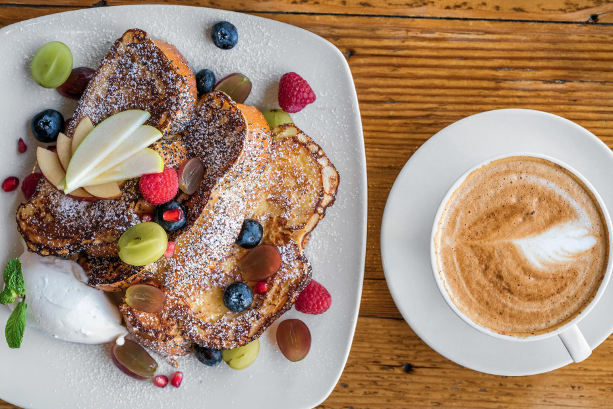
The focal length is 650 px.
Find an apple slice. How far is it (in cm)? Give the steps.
Location: (126, 151)
Edges: (82, 183), (157, 129)
Size in the image = sqrt((157 - 82)**2 + (183 - 129)**2) = 92 px
True size ~ 4.9 cm
Distance from the camera = focal length * true size / size in the image = 650 * 4.9 / 92 = 34.6 cm
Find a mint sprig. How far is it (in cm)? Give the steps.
Location: (16, 326)
Edges: (11, 347), (22, 301)
Size in the image = sqrt((22 - 11)**2 + (347 - 301)**2) = 47 px
True size ~ 2.7 cm
Distance from the camera = focal length * true size / size in the image = 650 * 2.7 / 47 = 37.3 cm
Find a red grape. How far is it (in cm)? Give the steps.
Location: (260, 262)
Edges: (242, 272), (278, 252)
Size in the image = sqrt((278 - 242)**2 + (272 - 252)**2) = 41 px
True size ~ 2.3 cm
Distance from the camera = focal length * true size / size in the image = 650 * 2.3 / 41 = 36.5 cm
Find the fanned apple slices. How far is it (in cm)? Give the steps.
Location: (102, 156)
Edges: (45, 177), (160, 134)
Size in the image = sqrt((160 - 45)**2 + (177 - 134)**2) = 123 px
True size ~ 6.6 cm
Distance from the camera = focal length * true size / size in the image = 650 * 6.6 / 123 = 34.9 cm
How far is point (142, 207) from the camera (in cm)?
35.1
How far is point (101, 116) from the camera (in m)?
0.360
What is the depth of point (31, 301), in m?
0.371
